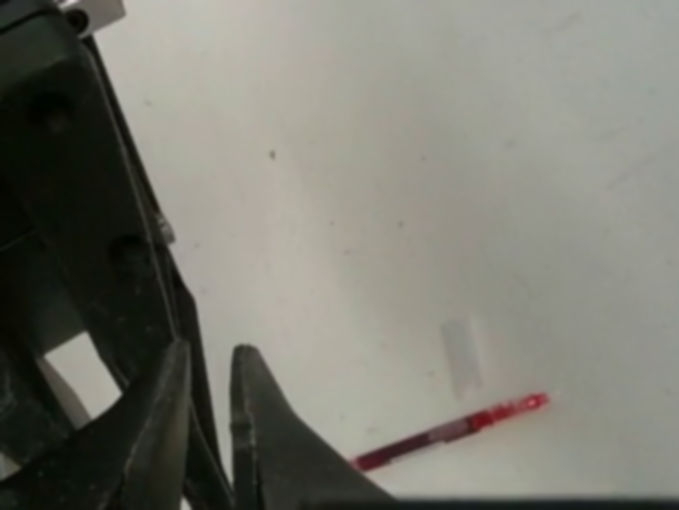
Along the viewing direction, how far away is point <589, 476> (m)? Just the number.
0.385

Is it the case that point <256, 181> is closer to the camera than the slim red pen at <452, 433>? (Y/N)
N

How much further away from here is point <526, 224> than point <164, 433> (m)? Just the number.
0.346

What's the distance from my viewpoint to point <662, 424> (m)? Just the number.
0.387

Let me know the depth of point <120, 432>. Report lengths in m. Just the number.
0.095

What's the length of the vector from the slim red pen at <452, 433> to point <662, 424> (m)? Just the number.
0.100

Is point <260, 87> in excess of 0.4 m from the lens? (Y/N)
Y

